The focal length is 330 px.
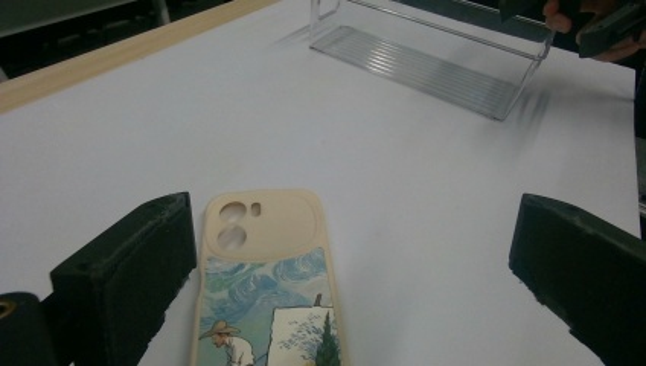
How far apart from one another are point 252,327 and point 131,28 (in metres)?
2.052

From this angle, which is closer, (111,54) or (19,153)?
(19,153)

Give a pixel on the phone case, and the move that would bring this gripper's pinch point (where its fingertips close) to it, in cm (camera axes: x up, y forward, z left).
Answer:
[265, 290], offset (-5.6, 8.0, 4.3)

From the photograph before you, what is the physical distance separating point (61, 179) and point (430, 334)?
28.3 cm

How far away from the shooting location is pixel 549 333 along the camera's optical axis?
20.1 centimetres

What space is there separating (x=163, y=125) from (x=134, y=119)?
0.096 feet

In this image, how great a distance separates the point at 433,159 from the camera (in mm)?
300

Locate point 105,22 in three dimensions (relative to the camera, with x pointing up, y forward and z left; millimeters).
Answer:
(790, 1612, 1064)

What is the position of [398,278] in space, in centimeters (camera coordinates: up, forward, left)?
(-6.3, 21.7, -5.1)

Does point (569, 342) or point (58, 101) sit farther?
point (58, 101)

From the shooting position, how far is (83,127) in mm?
289

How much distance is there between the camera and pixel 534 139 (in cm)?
33.4

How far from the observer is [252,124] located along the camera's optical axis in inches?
12.28

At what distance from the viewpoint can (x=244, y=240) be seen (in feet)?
0.713

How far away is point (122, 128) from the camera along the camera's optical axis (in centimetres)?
29.3

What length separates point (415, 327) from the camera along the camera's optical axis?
196 mm

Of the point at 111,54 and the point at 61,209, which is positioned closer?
the point at 61,209

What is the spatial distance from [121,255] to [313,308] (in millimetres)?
144
